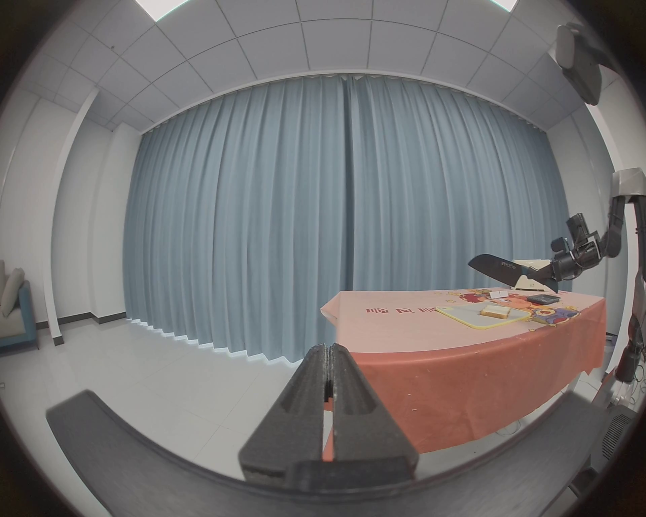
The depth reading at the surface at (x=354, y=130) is 4.1 feet.
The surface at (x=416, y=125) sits 4.0 feet from the camera.
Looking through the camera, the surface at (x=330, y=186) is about 4.2 feet away.
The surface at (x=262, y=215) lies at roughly 4.5 feet from the camera.
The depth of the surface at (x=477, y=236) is 3.9 feet.
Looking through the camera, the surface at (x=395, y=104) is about 4.1 feet away.
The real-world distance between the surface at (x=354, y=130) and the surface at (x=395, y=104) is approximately 1.9 feet.
